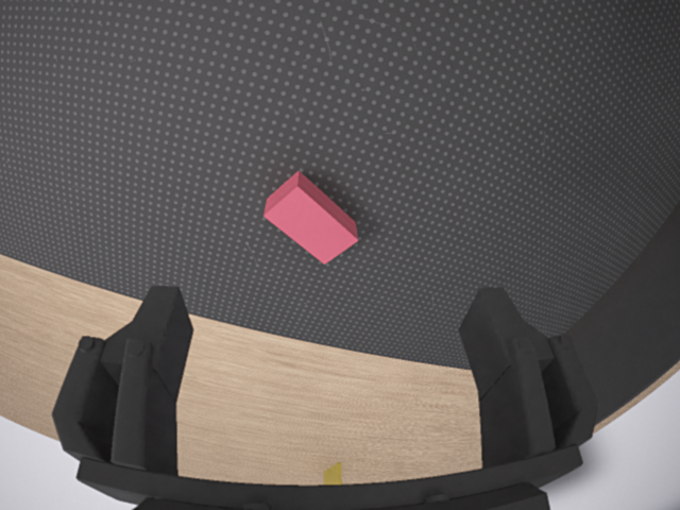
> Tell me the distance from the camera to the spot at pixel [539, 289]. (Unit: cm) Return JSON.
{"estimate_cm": 42.2}
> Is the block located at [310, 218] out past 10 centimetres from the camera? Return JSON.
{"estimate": true}
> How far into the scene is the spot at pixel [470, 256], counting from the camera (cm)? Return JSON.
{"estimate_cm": 37.7}
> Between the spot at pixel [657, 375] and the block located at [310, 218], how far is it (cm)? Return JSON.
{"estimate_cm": 52.7}
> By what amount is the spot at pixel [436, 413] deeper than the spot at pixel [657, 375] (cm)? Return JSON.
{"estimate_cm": 185.1}
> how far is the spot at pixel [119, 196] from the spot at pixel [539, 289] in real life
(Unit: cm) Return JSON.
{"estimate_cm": 50.1}
